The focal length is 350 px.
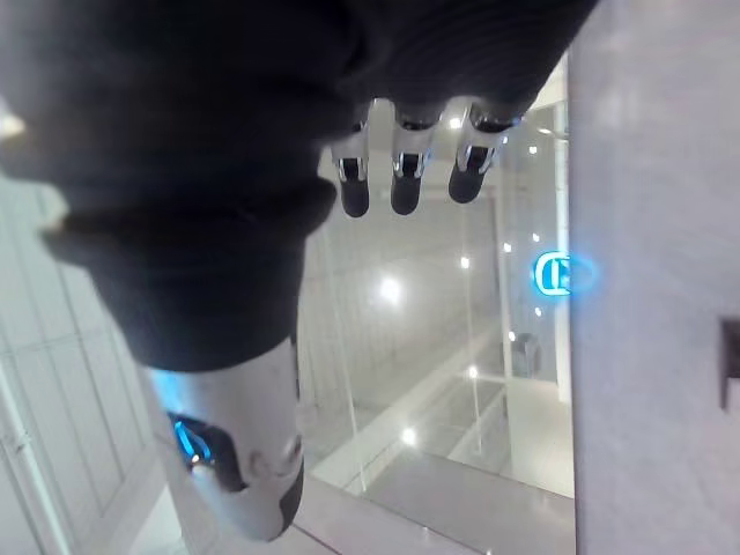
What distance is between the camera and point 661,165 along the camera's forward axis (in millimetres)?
326

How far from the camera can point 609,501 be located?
0.419 meters

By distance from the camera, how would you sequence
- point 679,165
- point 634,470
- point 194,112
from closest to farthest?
point 194,112
point 679,165
point 634,470

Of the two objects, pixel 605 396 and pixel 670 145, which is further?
pixel 605 396

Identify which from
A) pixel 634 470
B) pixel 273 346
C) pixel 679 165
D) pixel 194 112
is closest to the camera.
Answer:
pixel 194 112

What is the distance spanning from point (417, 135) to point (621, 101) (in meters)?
0.334

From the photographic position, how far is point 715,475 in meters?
0.345

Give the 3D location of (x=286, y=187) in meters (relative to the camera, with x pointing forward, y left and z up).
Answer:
(0.053, 0.011, 0.015)

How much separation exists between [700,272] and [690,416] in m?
0.149

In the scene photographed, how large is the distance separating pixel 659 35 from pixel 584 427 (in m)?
0.410

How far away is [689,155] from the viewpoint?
0.312 metres

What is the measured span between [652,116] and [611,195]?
0.076 meters

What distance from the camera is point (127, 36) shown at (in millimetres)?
35

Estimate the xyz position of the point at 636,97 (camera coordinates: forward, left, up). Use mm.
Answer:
(326, -261, 181)

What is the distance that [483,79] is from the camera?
0.066 m

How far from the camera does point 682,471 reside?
364 millimetres

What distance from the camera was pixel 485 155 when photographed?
0.139 metres

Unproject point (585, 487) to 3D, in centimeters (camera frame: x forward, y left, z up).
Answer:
(43.4, -28.2, -24.8)

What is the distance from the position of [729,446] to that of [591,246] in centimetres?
23.6

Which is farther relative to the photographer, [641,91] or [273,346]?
[641,91]

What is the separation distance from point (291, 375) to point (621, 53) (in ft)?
1.429

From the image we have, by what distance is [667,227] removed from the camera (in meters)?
0.334

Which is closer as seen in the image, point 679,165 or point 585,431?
point 679,165
